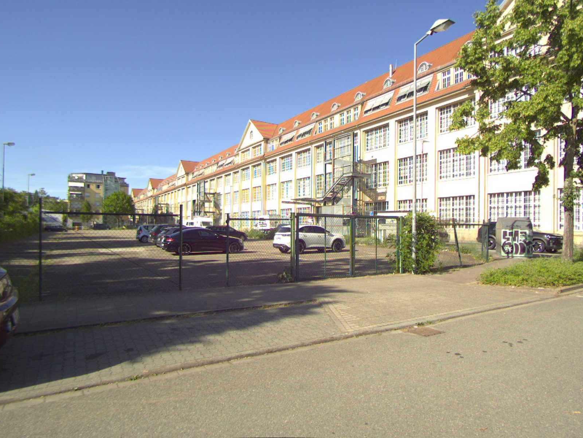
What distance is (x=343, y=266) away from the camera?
12.9m

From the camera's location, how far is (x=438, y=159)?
4285cm

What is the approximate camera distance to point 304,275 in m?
11.0

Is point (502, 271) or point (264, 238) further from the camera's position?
point (264, 238)

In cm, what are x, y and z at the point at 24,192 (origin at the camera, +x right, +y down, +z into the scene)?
(-4628, -444, 6077)

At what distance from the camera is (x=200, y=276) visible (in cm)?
1086

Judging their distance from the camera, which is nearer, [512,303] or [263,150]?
[512,303]

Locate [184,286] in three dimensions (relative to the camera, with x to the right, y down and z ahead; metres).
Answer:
(-2.75, 1.66, 9.13)

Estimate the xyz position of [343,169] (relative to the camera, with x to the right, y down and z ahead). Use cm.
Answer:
(693, -646, 4900)

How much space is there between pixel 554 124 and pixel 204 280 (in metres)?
11.9

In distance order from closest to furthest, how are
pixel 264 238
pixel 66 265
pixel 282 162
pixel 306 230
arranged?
pixel 66 265 < pixel 306 230 < pixel 264 238 < pixel 282 162

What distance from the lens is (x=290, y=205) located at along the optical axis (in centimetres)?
6840

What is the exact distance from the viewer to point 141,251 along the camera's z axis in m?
21.3

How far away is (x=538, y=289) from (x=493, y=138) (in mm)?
4414

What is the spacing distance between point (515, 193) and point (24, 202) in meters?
62.1

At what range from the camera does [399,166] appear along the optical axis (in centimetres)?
4760

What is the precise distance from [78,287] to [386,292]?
753cm

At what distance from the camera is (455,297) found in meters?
7.67

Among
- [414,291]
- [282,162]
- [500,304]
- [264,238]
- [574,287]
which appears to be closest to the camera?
[500,304]

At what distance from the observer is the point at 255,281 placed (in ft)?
32.1

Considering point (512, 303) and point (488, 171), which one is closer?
point (512, 303)

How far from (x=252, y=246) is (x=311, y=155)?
40.7 m

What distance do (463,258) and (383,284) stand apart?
8707mm
